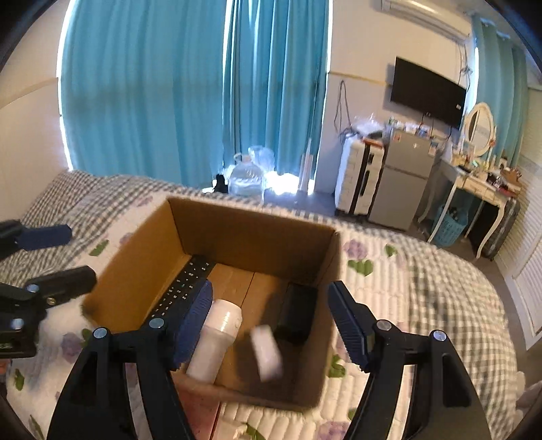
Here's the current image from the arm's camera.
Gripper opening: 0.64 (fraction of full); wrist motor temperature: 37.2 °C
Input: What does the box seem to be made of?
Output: Brown cardboard
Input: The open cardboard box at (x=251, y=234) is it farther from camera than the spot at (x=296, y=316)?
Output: yes
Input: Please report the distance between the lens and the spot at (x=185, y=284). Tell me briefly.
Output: Maybe 25.6cm.
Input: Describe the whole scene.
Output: An open box holding a few black and white items sits on a bed with a floral and patterned cover. Behind it are blue-green curtains, a dark screen on the wall, and a small table with a round mirror. Dark gripper parts reach in from the edges of the photo.
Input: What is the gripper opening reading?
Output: The gripper opening reads 0.64 of full.
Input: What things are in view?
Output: Box with items, bed, curtains, wall screen, mirror, small table, gripper fingers
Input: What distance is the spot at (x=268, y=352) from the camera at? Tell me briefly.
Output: About 18.9cm from the camera.
